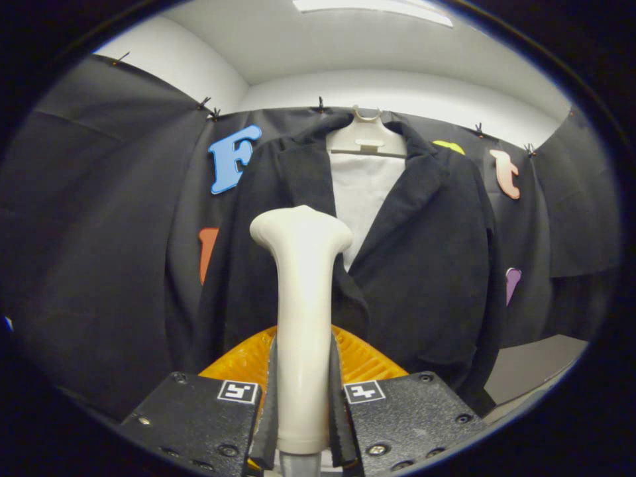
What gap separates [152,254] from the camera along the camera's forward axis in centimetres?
56.9

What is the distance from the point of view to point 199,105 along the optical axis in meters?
0.721

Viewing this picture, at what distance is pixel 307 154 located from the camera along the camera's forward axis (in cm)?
28.2

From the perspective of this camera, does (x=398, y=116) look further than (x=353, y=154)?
Yes

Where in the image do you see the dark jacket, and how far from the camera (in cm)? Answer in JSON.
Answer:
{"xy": [434, 265], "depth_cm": 23.0}

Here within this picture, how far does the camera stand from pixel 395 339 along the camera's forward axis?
0.677 ft

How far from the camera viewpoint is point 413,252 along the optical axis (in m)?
0.239

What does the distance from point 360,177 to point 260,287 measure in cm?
21.3

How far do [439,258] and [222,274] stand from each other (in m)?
0.292

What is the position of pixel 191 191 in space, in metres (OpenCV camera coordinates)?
(-0.497, -0.216, 0.721)

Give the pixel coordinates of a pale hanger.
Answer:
[366,138]

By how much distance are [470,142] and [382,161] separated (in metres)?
0.853

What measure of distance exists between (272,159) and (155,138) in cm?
67.4

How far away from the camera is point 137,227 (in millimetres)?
516

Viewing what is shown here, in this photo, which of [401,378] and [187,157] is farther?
[187,157]

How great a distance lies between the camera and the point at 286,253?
13.9 centimetres

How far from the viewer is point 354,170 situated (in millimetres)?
282

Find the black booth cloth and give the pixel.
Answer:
(96,232)

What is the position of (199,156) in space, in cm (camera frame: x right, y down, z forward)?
(-50.8, -41.7, 75.9)
